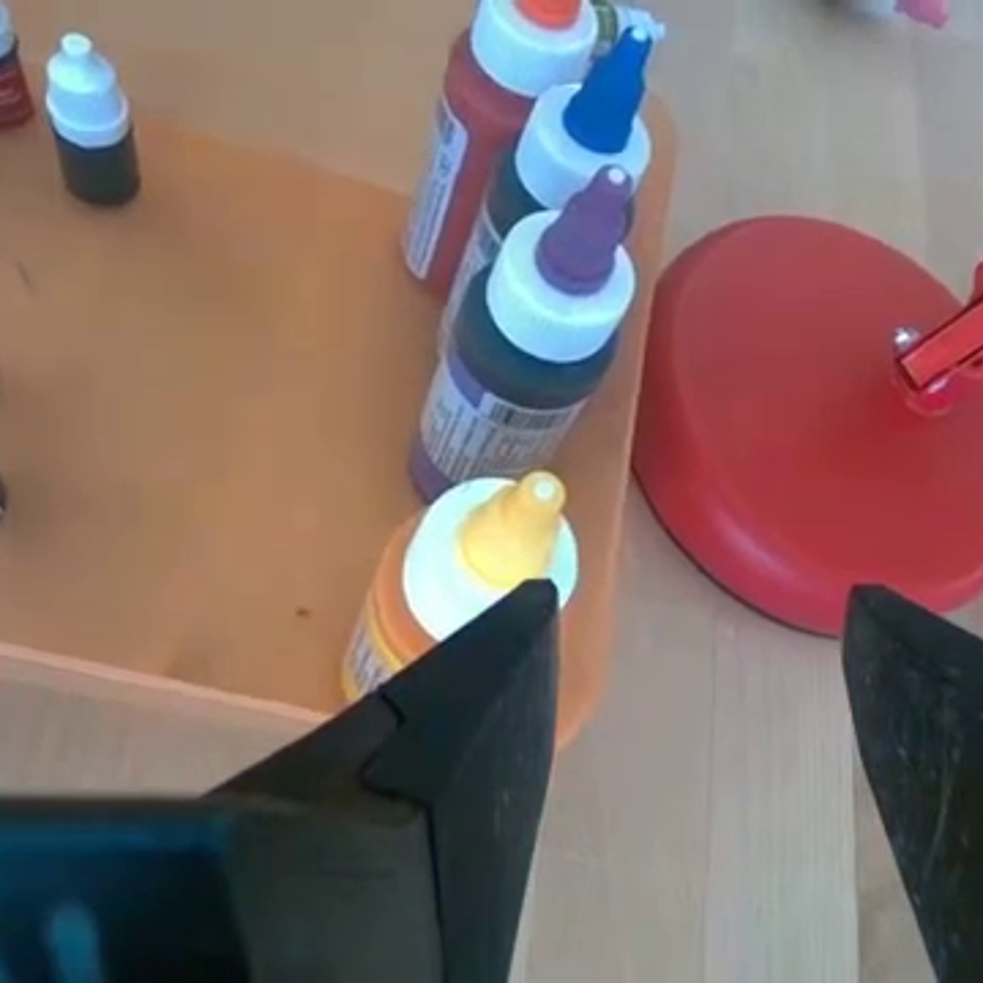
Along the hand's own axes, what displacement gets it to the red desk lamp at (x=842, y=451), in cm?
5.8 cm to the right, 3.0 cm down, 16.4 cm forward.
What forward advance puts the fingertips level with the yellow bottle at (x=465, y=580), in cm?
3.2 cm.
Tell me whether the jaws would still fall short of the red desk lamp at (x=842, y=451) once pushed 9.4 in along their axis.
No.
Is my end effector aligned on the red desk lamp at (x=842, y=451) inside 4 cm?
No.
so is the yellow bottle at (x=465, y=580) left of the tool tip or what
Yes.
